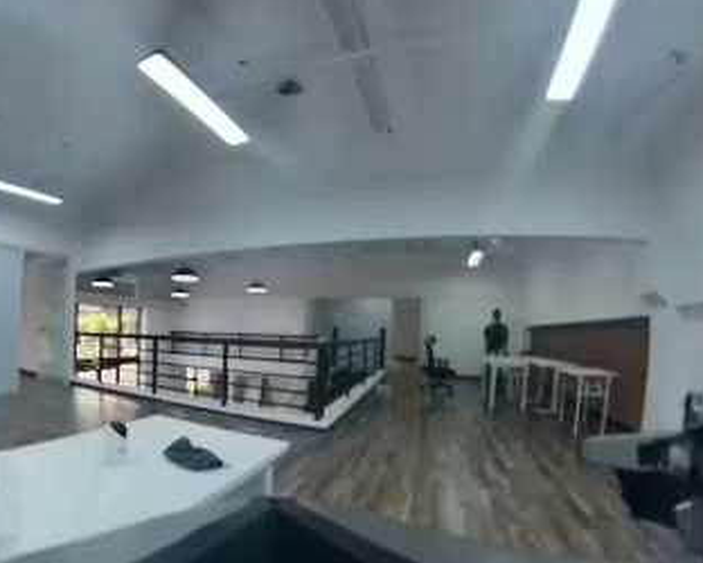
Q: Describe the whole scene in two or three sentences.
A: This is a spacious, mostly empty upper-floor room with white walls, a wood-look floor and bright strip lights on the ceiling. A black railing surrounds an opening in the floor, and a person in dark clothes stands at the far end near some narrow white tables and an office chair. In the foreground, a white table holds a crumpled dark cloth-like item and another small object.
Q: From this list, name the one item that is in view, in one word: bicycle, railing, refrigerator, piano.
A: Railing
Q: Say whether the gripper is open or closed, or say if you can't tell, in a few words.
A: Can't tell from this view.
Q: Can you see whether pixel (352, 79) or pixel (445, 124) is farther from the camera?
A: pixel (445, 124)
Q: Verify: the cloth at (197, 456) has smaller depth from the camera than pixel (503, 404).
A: yes
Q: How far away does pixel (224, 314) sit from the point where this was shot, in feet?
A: roughly 18.1 feet
